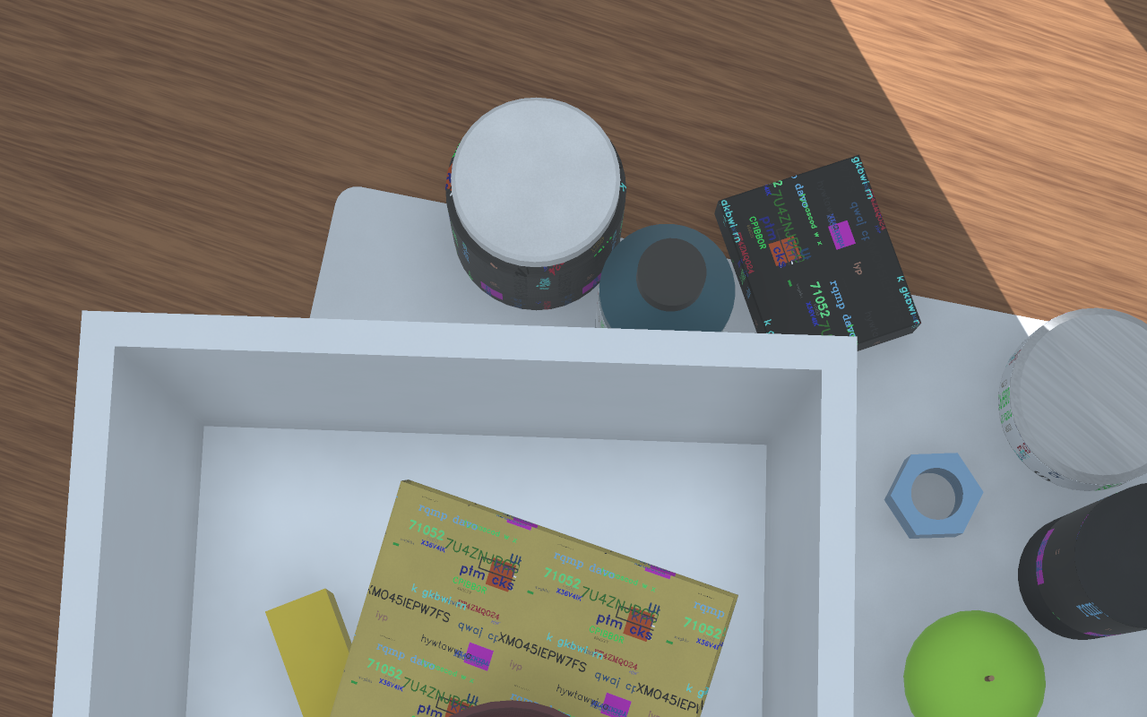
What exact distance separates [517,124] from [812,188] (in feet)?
0.525

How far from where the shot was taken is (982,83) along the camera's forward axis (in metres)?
1.084

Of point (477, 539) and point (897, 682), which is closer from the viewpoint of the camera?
point (477, 539)

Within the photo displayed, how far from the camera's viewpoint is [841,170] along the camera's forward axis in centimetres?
104.5

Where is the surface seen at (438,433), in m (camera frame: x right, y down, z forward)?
(-0.065, 0.036, 1.044)

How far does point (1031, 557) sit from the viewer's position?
39.91 inches

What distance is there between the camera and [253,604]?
103.1 centimetres

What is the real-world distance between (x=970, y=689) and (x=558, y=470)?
22.0 cm

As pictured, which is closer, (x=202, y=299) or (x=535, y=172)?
(x=535, y=172)

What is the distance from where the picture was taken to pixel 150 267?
106.3cm

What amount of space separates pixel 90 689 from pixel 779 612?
1.025ft

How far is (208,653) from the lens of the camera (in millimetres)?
1027

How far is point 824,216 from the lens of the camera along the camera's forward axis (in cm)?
104.1

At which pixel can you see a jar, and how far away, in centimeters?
[535, 203], 96.5 centimeters

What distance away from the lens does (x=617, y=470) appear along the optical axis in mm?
1044

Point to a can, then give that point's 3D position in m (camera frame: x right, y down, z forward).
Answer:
[1080,400], at (0.239, 0.020, 1.020)

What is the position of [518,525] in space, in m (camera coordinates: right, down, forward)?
(-0.024, 0.073, 0.945)

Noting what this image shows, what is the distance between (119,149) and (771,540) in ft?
1.233
